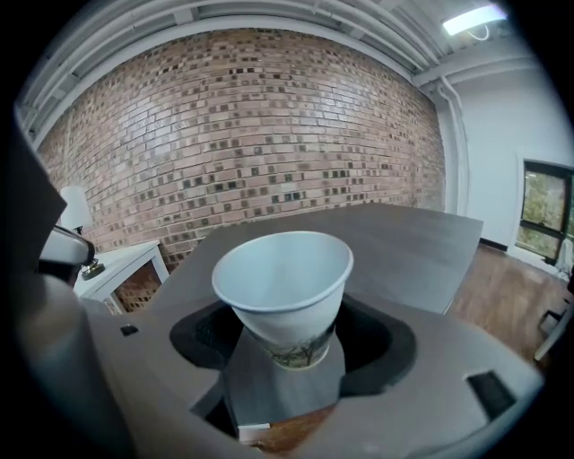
Checking: how far is pixel (404, 243) from my camera right now?
Answer:
Around 29.5 cm.
Between pixel (191, 288) and pixel (330, 228), how much farther out is the latter?
Answer:
by 27.0 cm
Checking: how far is pixel (360, 259) from my camera right now?
Answer:
Roughly 27.3 cm.
Let me know the depth of pixel (197, 168).
Answer:
Pixel (197, 168) sits about 65.4 cm away.
So how far is pixel (330, 228) from pixel (197, 168)?
Answer:
77.9 cm or so.
So how far is pixel (360, 259) from pixel (191, 288)?
Answer:
Looks like 37.2 cm.
How far from the camera would you say pixel (294, 149) is?
Answer:
It's 77.6 cm away.
